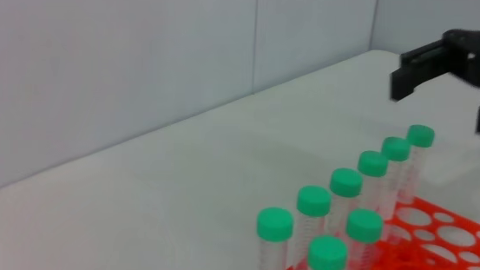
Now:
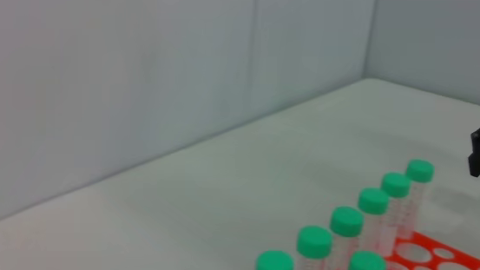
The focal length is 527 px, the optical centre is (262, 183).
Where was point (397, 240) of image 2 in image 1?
[398, 204]
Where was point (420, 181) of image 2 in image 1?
[420, 145]
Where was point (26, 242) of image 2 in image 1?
[36, 206]
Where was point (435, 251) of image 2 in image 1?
[435, 215]
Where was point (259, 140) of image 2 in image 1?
[265, 110]
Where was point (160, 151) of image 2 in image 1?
[165, 121]
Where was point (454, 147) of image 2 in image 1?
[459, 117]
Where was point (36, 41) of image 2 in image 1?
[42, 7]
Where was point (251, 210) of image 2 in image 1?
[255, 178]
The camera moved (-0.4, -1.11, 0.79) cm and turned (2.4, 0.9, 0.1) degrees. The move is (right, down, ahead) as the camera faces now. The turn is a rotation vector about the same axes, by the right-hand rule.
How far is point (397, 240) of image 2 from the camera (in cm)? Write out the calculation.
Same point in image 1: (398, 204)
Lens distortion: small
With the camera's turn undone = (398, 204) rotated by (-2.4, -0.9, -0.1) degrees = (390, 226)
Shift in y = 226 - 240 = -14 px
Pixels from centre = 226 - 183 = 43 px
Depth = (focal length × move down - pixels from centre × move ahead) / shift = (527 × (-1.11) - 43 × 0.79) / (-14) = (-584.97 - 33.97) / (-14) = -618.94 / (-14) = 44.2 cm
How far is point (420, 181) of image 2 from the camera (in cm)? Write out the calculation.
Same point in image 1: (420, 145)
Lens distortion: small
With the camera's turn undone = (420, 145) rotated by (-2.4, -0.9, -0.1) degrees = (411, 167)
Shift in y = 167 - 181 = -14 px
Pixels from centre = 167 - 183 = -16 px
Depth = (focal length × move down - pixels from centre × move ahead) / shift = (527 × (-1.11) - (-16) × 0.79) / (-14) = (-584.97 - (-12.64)) / (-14) = -572.33 / (-14) = 40.9 cm
